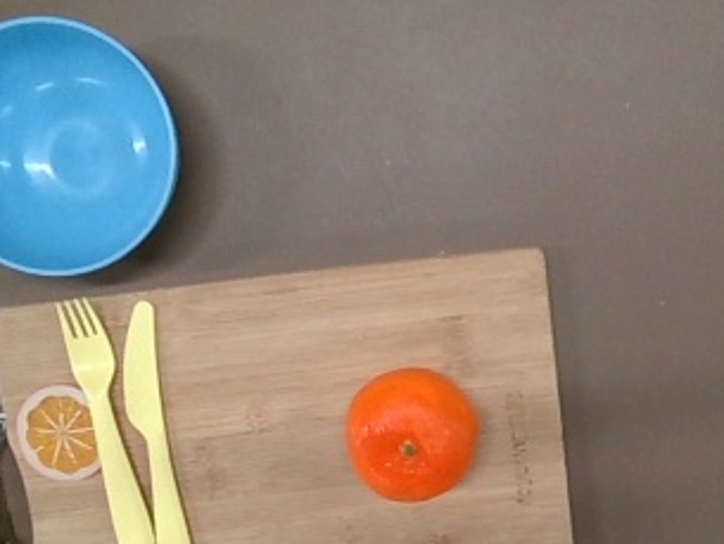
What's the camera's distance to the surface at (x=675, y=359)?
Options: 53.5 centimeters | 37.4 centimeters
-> 53.5 centimeters
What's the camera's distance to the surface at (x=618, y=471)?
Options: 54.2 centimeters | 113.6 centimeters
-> 54.2 centimeters
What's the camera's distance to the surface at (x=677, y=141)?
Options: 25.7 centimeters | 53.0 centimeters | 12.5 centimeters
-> 53.0 centimeters
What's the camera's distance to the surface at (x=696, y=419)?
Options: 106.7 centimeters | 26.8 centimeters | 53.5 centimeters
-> 53.5 centimeters
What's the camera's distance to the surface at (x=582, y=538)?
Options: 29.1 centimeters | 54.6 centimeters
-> 54.6 centimeters
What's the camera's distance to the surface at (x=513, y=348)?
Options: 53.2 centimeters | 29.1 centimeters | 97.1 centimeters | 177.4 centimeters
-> 53.2 centimeters
